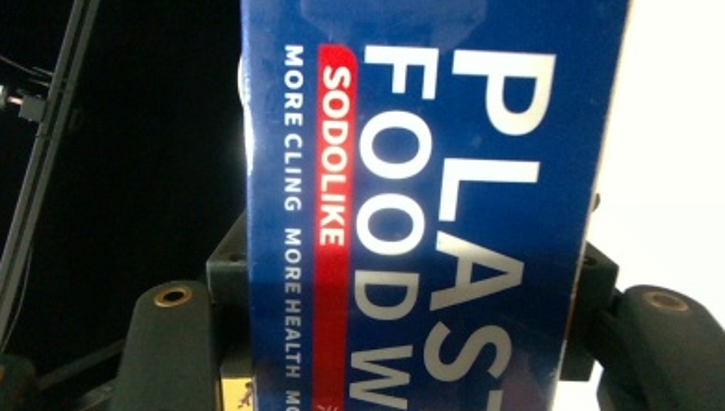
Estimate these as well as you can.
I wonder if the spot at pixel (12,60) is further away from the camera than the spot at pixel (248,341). yes
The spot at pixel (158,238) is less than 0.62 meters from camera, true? no
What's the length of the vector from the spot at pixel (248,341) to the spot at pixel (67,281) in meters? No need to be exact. 1.05
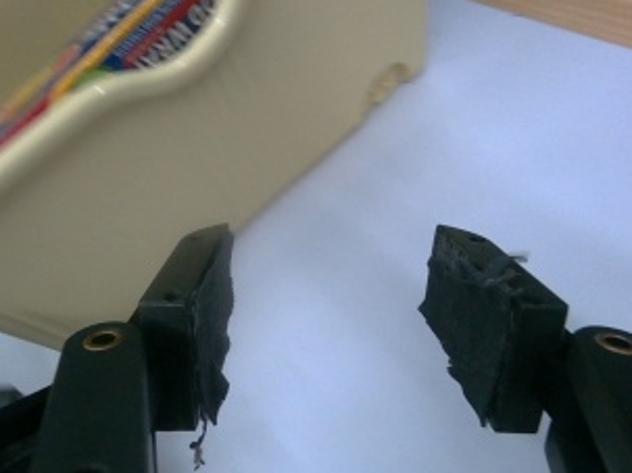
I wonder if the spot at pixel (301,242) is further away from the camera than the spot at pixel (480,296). yes
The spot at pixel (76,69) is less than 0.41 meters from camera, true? yes
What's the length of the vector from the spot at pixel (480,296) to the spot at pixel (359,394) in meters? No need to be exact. 0.18
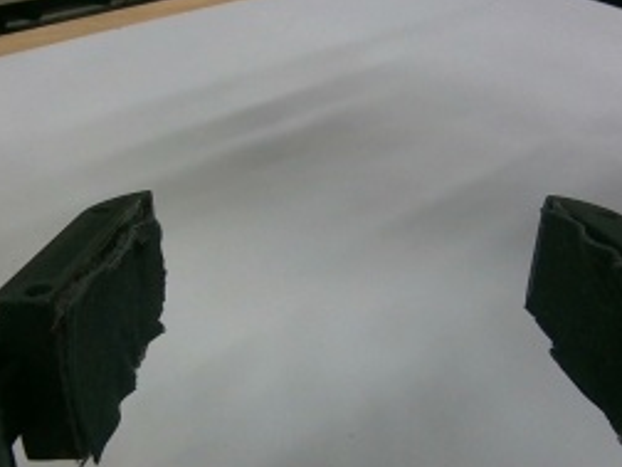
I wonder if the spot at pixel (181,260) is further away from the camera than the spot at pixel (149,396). yes
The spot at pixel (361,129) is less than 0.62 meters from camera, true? yes
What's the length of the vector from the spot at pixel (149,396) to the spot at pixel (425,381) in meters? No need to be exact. 0.10
